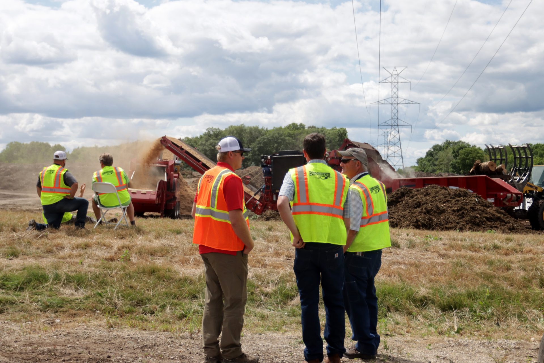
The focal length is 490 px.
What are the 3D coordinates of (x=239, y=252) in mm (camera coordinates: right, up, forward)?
(-275, -594, 4102)

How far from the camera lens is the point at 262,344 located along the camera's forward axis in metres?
4.71

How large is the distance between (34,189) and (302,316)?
35787 mm

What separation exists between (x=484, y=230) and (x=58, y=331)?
12.2 metres

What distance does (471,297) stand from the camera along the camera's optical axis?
20.8 feet

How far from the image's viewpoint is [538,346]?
16.0 feet

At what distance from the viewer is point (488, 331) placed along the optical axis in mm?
5473

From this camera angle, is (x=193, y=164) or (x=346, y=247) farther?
(x=193, y=164)

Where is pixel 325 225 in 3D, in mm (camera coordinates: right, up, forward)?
(427, -350, 3904)

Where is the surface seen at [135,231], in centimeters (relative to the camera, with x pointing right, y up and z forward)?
(-275, -101, 985)

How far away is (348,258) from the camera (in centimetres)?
435

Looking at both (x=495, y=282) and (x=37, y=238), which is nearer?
(x=495, y=282)

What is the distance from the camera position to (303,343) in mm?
4406

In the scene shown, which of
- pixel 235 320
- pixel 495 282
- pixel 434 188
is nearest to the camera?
pixel 235 320

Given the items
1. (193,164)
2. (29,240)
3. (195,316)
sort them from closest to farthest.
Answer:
(195,316)
(29,240)
(193,164)

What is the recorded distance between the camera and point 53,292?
6.16 m

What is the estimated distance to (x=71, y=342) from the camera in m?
4.56

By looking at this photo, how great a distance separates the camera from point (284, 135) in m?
63.3

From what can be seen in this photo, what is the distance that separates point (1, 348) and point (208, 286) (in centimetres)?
190

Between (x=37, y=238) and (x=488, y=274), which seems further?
(x=37, y=238)

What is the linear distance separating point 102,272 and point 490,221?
11686 mm

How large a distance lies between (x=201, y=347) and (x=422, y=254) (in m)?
6.15

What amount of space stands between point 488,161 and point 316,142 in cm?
1480
